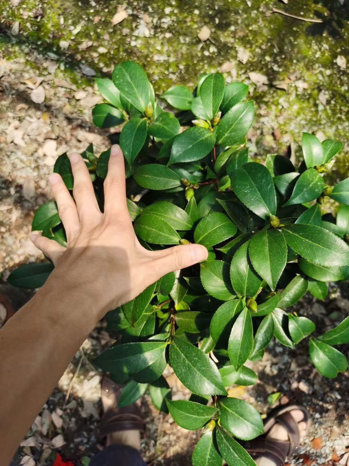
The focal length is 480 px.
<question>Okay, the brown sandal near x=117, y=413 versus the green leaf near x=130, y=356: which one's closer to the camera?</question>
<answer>the green leaf</answer>
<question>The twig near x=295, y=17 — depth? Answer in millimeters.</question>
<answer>1088 mm</answer>
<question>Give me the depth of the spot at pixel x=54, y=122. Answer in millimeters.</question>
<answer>1061 mm</answer>
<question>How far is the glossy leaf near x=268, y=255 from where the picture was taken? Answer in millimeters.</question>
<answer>589 mm</answer>
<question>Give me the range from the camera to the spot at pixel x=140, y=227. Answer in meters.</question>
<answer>0.675 m</answer>
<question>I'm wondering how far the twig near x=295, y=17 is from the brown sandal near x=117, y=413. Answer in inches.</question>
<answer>37.2 in</answer>
